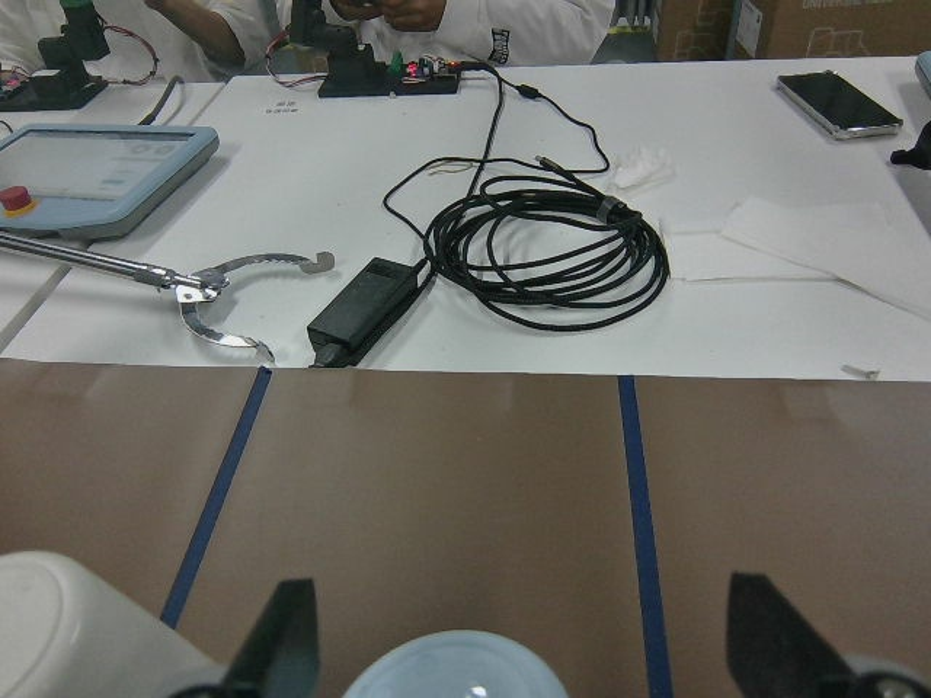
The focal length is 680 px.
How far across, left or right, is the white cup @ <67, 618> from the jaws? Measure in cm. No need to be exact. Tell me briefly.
11 cm to the left or so.

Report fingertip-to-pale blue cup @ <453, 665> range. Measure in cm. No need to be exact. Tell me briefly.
approx 2 cm

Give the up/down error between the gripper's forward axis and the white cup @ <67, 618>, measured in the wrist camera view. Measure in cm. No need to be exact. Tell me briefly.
1 cm down in the wrist view.

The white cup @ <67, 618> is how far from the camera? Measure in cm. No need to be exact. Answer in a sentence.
It's 17 cm away.

